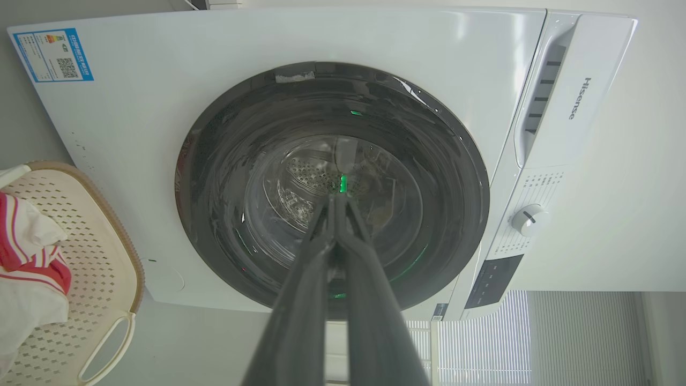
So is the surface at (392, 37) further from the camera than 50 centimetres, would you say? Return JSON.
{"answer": false}
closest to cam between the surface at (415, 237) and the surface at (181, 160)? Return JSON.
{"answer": "surface at (181, 160)"}
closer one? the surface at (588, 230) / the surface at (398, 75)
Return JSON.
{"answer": "surface at (398, 75)"}
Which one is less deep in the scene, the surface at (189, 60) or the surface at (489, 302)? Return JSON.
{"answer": "surface at (189, 60)"}
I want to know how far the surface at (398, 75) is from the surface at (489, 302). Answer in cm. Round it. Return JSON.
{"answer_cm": 61}
